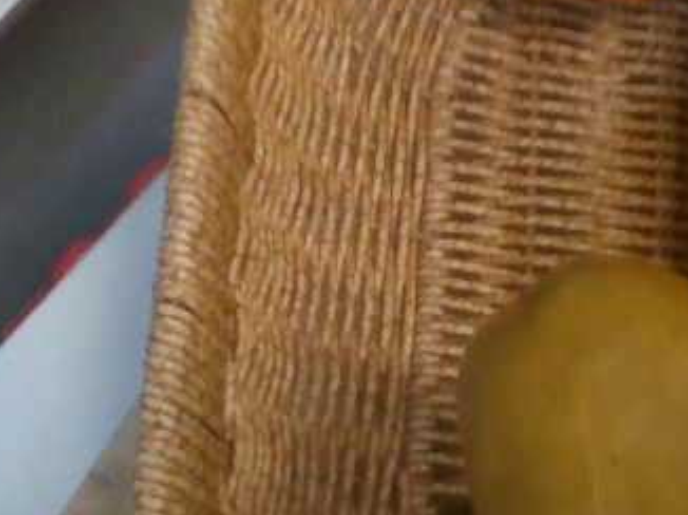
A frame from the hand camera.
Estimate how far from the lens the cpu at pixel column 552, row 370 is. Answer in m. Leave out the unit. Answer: no cpu in view
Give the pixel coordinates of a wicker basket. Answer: column 298, row 307
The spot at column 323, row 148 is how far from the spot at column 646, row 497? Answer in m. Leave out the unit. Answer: 0.185
